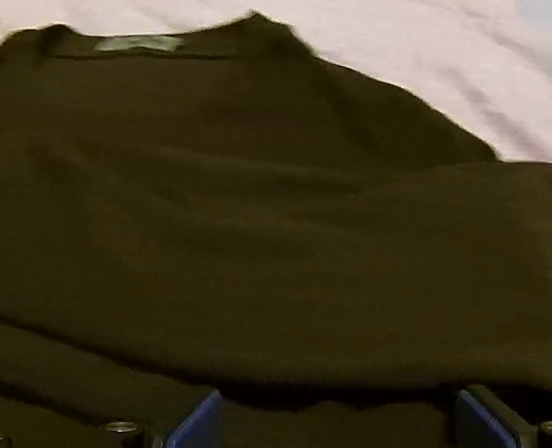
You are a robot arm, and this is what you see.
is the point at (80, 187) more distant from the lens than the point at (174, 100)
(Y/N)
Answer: N
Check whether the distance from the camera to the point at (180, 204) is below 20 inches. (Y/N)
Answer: Y
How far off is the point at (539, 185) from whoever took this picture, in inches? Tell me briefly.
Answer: 10.4 inches from the camera.
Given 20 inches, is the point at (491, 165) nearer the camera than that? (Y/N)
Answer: Y
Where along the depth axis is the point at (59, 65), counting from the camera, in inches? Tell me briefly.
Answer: Approximately 13.4 inches.
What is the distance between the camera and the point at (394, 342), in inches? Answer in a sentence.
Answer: Its depth is about 7.9 inches.
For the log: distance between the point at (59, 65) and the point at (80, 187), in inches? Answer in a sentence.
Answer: That's roughly 4.8 inches.
